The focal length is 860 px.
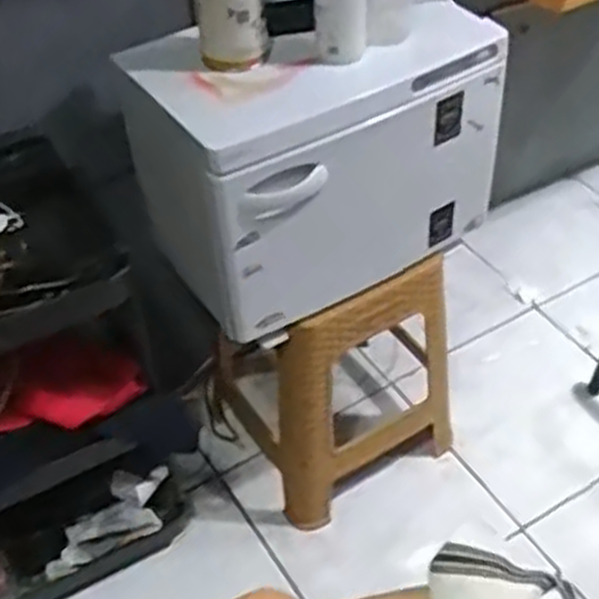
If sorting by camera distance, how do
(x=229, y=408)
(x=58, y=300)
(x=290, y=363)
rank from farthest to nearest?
1. (x=229, y=408)
2. (x=290, y=363)
3. (x=58, y=300)

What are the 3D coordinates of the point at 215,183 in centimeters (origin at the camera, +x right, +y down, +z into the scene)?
(-9.6, -13.2, 99.2)

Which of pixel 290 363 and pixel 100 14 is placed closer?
pixel 100 14

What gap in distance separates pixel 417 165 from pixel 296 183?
0.662ft

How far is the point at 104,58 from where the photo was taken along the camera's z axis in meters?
1.223

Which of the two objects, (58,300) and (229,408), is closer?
(58,300)

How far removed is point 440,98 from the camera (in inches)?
44.19

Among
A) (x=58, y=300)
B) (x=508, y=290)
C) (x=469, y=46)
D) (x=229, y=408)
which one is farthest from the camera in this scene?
(x=508, y=290)

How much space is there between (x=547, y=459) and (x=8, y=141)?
111.3 cm

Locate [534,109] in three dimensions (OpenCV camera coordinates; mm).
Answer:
(537, -431, 1976)

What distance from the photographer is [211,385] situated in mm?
1699

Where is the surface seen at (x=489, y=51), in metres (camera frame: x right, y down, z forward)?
(0.248, -0.323, 1.138)

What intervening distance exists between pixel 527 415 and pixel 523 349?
15.5 cm

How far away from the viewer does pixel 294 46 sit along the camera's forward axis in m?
1.202

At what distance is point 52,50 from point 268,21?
0.949 ft

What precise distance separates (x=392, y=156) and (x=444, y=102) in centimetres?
9.8

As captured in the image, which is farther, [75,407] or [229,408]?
[229,408]

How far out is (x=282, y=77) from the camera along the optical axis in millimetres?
1083

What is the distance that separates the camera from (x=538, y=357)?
1743 mm

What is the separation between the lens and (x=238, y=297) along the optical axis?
3.702 feet

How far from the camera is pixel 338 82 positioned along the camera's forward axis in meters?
1.062

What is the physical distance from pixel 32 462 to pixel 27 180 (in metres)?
0.396

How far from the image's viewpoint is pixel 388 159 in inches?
44.45
